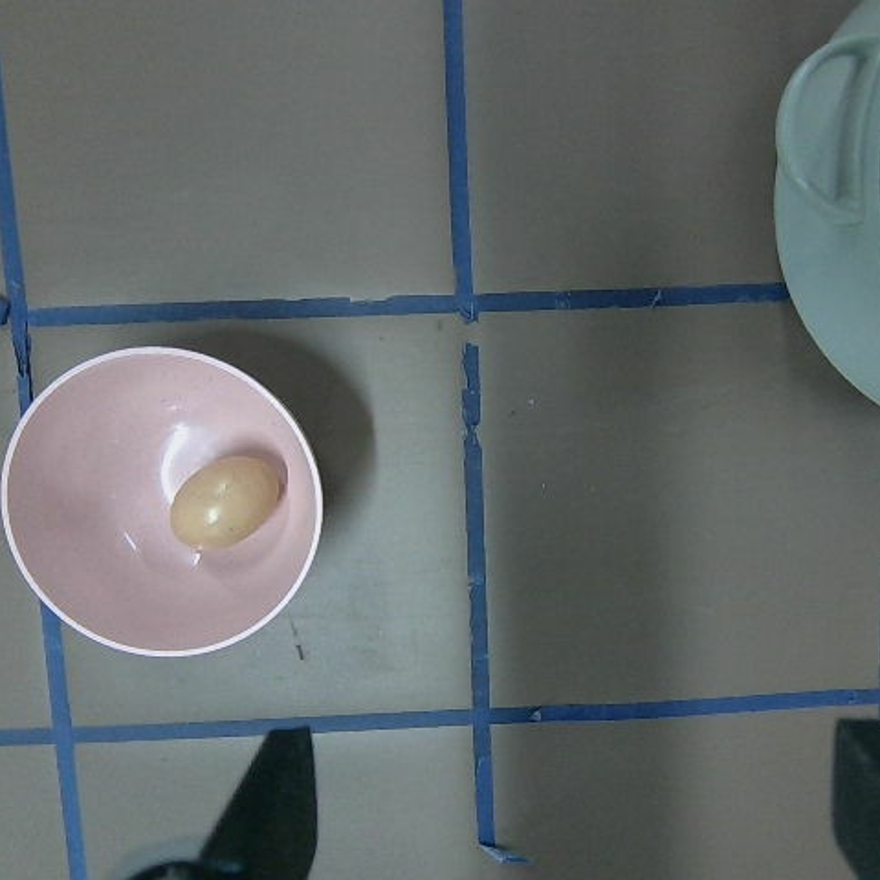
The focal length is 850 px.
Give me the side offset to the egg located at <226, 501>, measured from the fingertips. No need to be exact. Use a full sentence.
In the left-right direction, the egg located at <226, 501> is displaced from the claw by 15 cm to the left.

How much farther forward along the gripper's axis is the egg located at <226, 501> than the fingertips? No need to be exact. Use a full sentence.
Along the tool axis, the egg located at <226, 501> sits beyond the tool tip by 27 cm.

